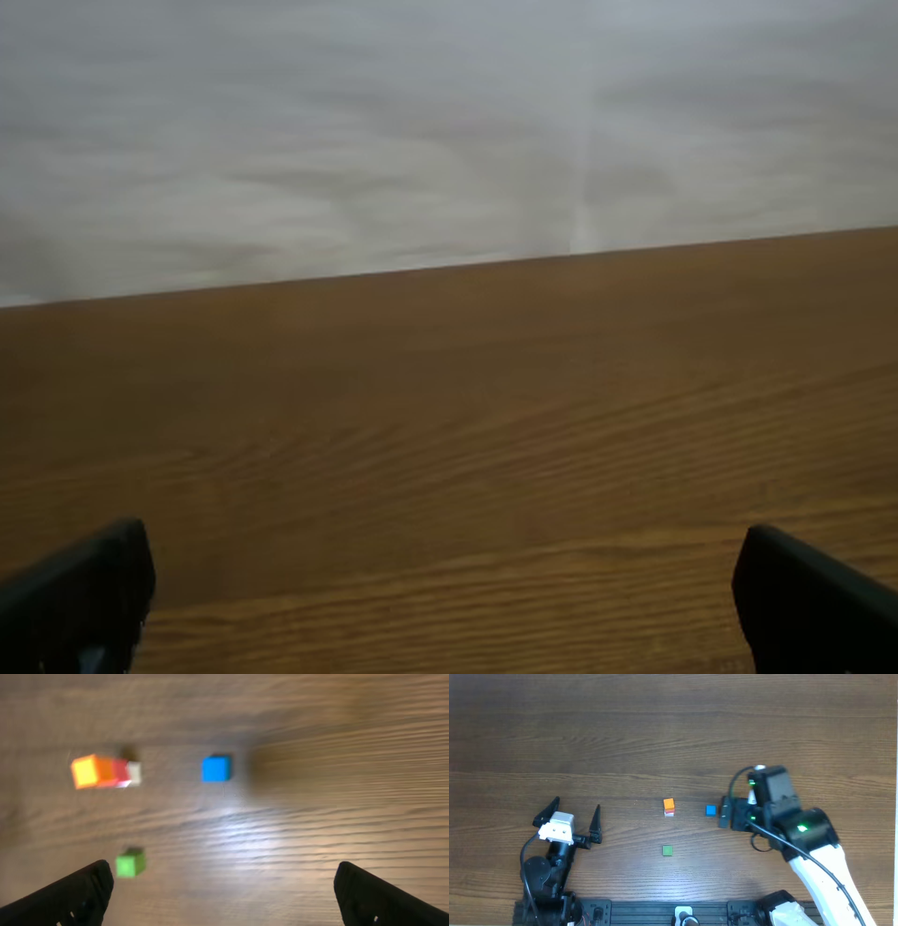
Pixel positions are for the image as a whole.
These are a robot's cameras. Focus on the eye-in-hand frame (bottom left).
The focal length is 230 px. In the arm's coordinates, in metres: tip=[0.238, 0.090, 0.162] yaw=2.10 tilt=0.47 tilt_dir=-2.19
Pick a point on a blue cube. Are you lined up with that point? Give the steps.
Blue cube: pixel (215, 768)
Spot straight below the gripper: (256, 818)
Error right in the picture ≈ -0.043 m
Error up in the picture ≈ 0.057 m
Picture right, in the arm's axes = (cos(yaw), sin(yaw)) = (cos(2.10), sin(2.10)) = (-0.505, 0.863)
Picture up, in the arm's axes = (-sin(yaw), cos(yaw)) = (-0.863, -0.505)
Move = error right × picture right + error up × picture up = -0.043 × (-0.505, 0.863) + 0.057 × (-0.863, -0.505) = (-0.027, -0.066) m
Target = tip + move = (0.238, 0.090) + (-0.027, -0.066) = (0.211, 0.024) m
Length of the move = √((-0.027)² + (-0.066)²) = 0.071 m
Lined up (within 0.02 m)? 0.071 ≥ 0.02, so no
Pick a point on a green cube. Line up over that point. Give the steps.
Green cube: pixel (130, 863)
Spot straight below the gripper: (256, 818)
Error right in the picture ≈ -0.153 m
Error up in the picture ≈ -0.061 m
Picture right, in the arm's axes = (cos(yaw), sin(yaw)) = (cos(2.10), sin(2.10)) = (-0.505, 0.863)
Picture up, in the arm's axes = (-sin(yaw), cos(yaw)) = (-0.863, -0.505)
Move = error right × picture right + error up × picture up = -0.153 × (-0.505, 0.863) + (-0.061) × (-0.863, -0.505) = (0.130, -0.101) m
Target = tip + move = (0.238, 0.090) + (0.130, -0.101) = (0.368, -0.011) m
Length of the move = √(0.130² + (-0.101)²) = 0.165 m
Lined up before the move (within 0.02 m)? 0.165 ≥ 0.02, so no
